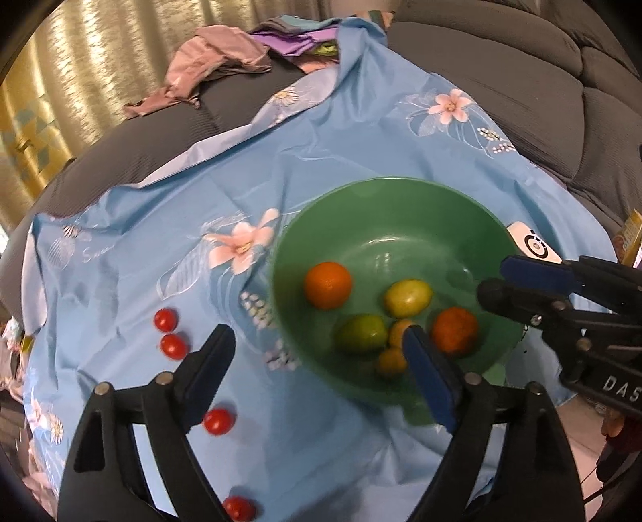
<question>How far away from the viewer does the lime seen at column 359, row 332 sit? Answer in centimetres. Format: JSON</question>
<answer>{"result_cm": 19.0}</answer>
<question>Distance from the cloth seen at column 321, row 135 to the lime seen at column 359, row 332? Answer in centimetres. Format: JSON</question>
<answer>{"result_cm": 41.6}</answer>
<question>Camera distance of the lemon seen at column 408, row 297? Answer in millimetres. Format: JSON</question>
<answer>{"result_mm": 200}</answer>
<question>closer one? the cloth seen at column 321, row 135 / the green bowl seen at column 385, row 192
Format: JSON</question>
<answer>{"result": "green bowl"}</answer>
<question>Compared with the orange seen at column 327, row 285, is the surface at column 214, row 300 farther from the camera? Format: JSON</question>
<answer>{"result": true}</answer>
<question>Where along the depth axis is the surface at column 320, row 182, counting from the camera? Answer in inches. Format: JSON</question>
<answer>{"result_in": 14.6}</answer>
